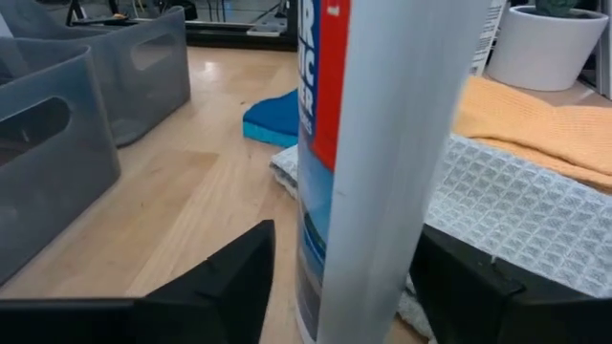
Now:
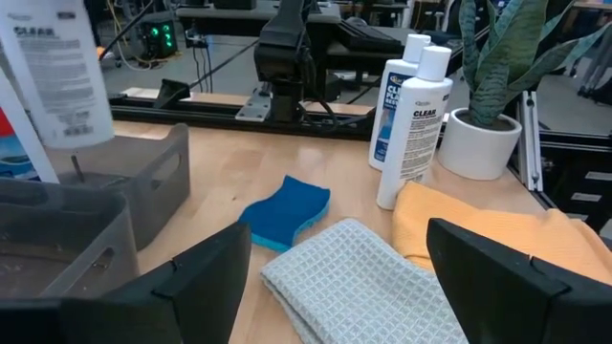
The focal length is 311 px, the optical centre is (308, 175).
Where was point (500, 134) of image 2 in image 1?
[582, 22]
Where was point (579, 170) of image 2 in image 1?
out of view
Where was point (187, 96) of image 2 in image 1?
[194, 17]
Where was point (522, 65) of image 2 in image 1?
out of view
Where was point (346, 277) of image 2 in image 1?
hidden
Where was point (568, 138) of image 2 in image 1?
out of view
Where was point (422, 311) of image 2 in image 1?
[495, 200]
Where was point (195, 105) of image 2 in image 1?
[202, 26]
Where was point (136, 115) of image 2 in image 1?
hidden
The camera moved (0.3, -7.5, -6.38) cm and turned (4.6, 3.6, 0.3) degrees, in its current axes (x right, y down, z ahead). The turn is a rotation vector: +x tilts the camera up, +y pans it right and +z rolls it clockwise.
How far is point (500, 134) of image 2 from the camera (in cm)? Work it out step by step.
In image 1: (582, 22)
Lens distortion: small
Corrected for the turn = (582, 22) rotated by (-4.6, -3.6, -0.3) degrees = (540, 57)
Disparity in y = 57 - 134 = -77 px
Pixels from centre = 57 - 175 = -118 px
Depth = (focal length * move down - pixels from centre * move ahead) / disparity = (311 * (-7.5) - (-118) * (-6.38)) / (-77) = (-2332.5 - 752.84) / (-77) = -3085.34 / (-77) = 40.1 cm
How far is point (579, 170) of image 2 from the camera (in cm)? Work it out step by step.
In image 1: out of view, so can't triangulate
Depth by eye ~ 50.7 cm
